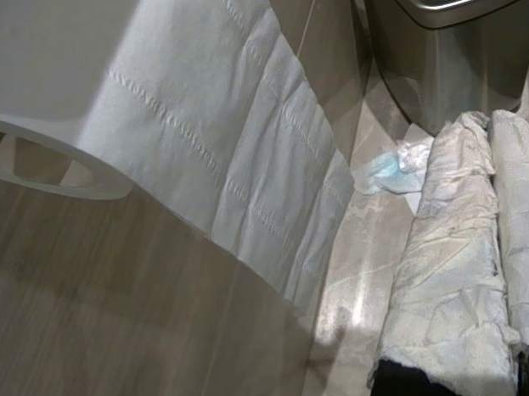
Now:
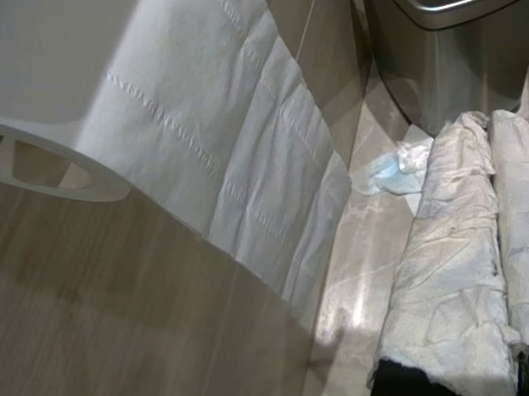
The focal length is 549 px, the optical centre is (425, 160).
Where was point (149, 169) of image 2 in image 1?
[150, 167]
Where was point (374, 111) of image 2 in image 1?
[374, 110]
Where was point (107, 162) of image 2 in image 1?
[109, 160]
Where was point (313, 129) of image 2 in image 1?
[316, 127]
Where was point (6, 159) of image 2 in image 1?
[7, 157]
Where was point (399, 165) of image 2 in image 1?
[399, 164]
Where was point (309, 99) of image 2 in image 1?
[312, 97]
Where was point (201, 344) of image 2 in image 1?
[201, 343]
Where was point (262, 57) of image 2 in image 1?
[265, 55]
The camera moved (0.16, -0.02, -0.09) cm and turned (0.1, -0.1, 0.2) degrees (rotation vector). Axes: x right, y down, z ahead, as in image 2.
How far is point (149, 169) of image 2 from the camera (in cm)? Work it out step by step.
In image 1: (150, 167)
Lens distortion: small
Without the rotation = (150, 167) rotated by (-0.1, 0.1, -0.2) degrees = (151, 169)
Parallax in x = 151 − 149 = 2 px, too small to triangulate
Estimated depth ≈ 18.7 cm
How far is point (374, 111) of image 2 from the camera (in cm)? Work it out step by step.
In image 1: (374, 110)
Lens distortion: small
Without the rotation = (374, 110) rotated by (-0.1, 0.1, -0.2) degrees = (375, 111)
Parallax in x = 375 − 374 = 1 px, too small to triangulate
Estimated depth ≈ 87.9 cm
